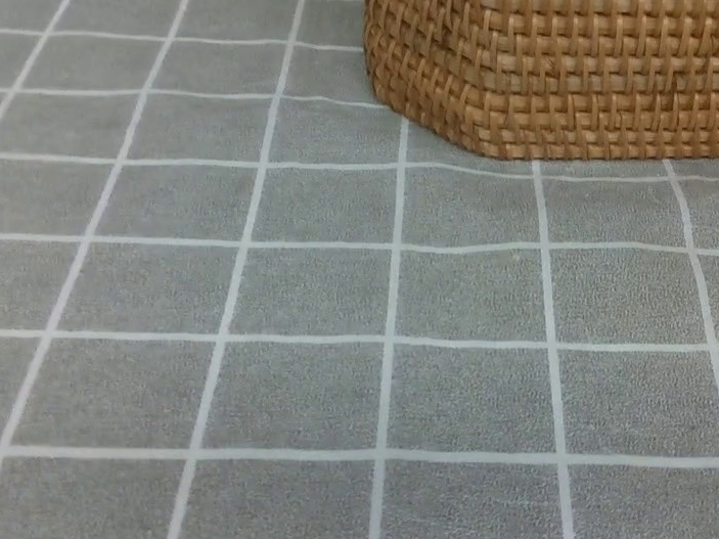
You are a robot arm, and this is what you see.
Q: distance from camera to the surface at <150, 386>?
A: 24.7cm
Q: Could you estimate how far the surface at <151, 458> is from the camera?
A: 23.1cm
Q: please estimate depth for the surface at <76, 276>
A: 27.6cm
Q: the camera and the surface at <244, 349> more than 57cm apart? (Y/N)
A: N
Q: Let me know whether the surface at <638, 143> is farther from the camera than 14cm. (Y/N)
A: Y
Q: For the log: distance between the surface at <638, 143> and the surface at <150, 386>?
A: 17.4cm
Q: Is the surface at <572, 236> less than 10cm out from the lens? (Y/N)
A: N
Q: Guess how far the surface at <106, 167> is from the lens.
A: 31.2cm
